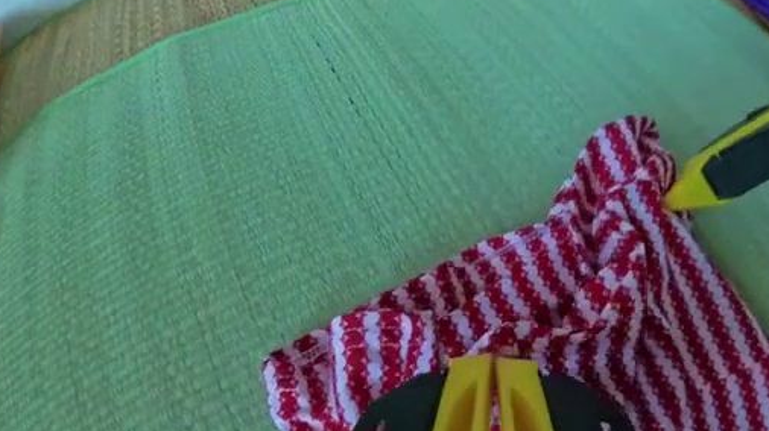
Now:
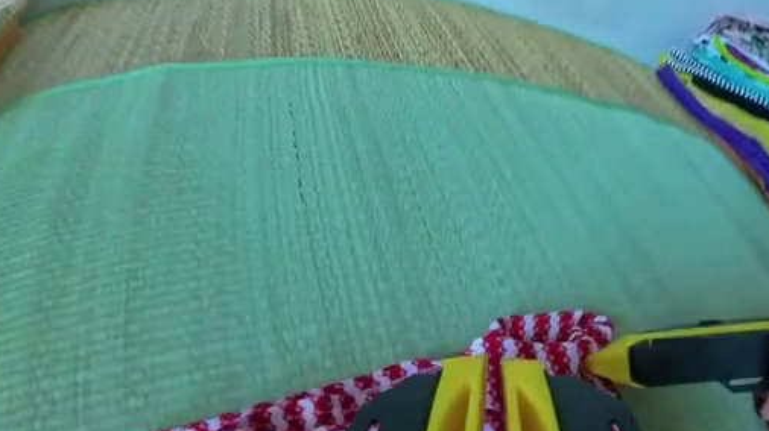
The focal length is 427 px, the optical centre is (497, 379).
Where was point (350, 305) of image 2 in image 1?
[433, 194]
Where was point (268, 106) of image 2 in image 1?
[292, 44]
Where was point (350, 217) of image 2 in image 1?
[408, 120]
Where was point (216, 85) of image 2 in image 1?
[233, 39]
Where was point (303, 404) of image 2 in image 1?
[420, 281]
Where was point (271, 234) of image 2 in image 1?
[341, 150]
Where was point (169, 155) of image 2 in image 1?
[215, 109]
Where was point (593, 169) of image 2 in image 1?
[612, 37]
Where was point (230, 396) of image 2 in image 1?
[350, 293]
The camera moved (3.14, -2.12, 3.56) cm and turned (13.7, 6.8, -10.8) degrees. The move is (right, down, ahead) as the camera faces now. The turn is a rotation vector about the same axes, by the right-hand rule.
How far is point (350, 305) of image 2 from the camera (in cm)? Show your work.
Match in image 1: (433, 194)
Lens distortion: too large to triangulate
Depth ≈ 24.4 cm
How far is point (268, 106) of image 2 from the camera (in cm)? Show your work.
Match in image 1: (292, 44)
Lens distortion: too large to triangulate
Depth ≈ 28.7 cm
